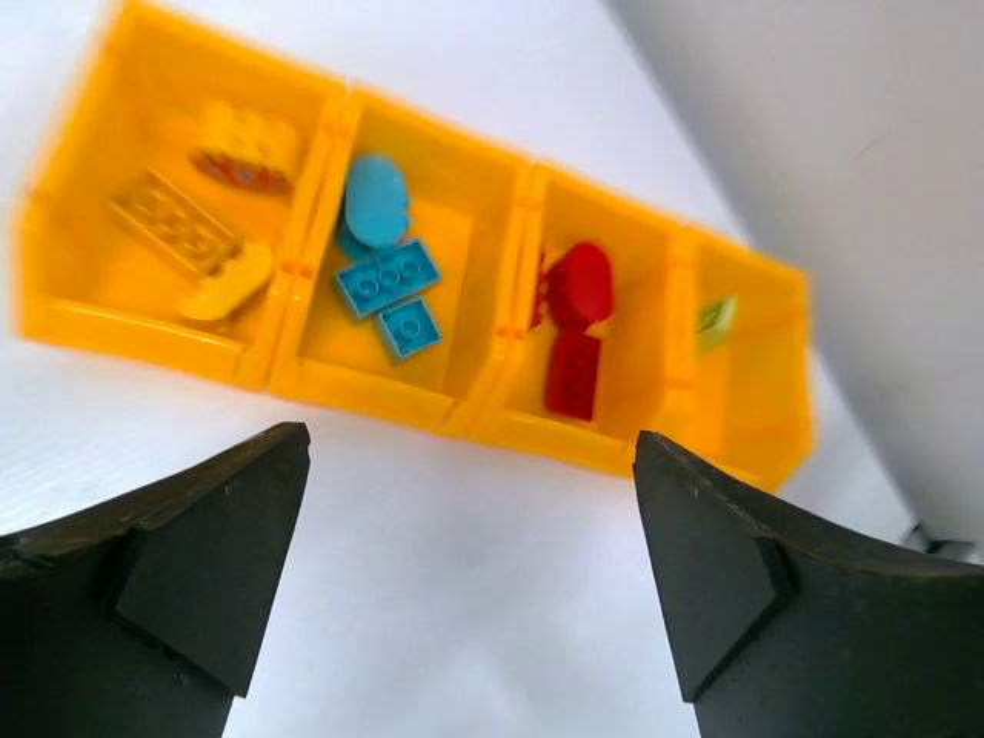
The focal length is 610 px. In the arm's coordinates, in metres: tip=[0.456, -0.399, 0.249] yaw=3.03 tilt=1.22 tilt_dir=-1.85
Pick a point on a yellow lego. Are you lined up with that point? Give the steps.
Yellow lego: pixel (248, 149)
Where the gripper would land, going straight down: (320, 509)
Error right in the picture ~ -0.067 m
Error up in the picture ~ 0.199 m
Picture right, in the arm's axes = (cos(yaw), sin(yaw)) = (cos(3.03), sin(3.03)) = (-0.994, 0.111)
Picture up, in the arm's axes = (-sin(yaw), cos(yaw)) = (-0.111, -0.994)
Move = error right * picture right + error up * picture up = -0.067 * (-0.994, 0.111) + 0.199 * (-0.111, -0.994) = (0.045, -0.205) m
New position = tip + move = (0.456, -0.399) + (0.045, -0.205) = (0.501, -0.604) m
Length of the move = sqrt(0.045**2 + (-0.205)**2) = 0.210 m
Lined up (within 0.02 m)? 0.210 >= 0.02, so no
